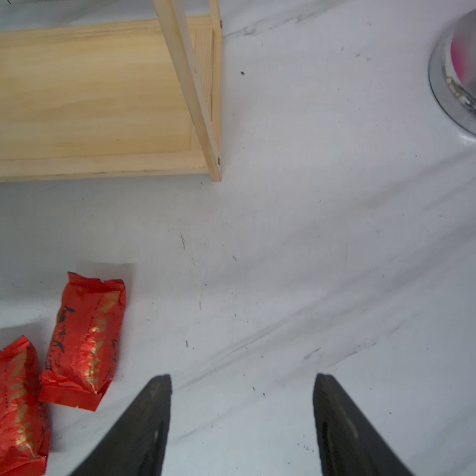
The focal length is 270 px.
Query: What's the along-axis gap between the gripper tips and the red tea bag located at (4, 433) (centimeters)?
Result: The red tea bag located at (4, 433) lies ahead of the gripper tips, along the gripper axis, by 5.2 centimeters.
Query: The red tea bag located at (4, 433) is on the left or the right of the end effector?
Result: The red tea bag located at (4, 433) lies to the gripper's left.
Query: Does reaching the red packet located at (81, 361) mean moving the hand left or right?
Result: The side of the gripper that the red packet located at (81, 361) is on is the left.
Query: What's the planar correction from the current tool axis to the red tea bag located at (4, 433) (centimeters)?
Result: The alignment correction needed for the red tea bag located at (4, 433) in gripper coordinates is 17.7 centimeters left and 12.1 centimeters down.
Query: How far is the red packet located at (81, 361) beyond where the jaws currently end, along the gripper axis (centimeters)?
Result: Looking down the gripper's axis, the fingertips are behind the red packet located at (81, 361) by 8.1 centimeters.
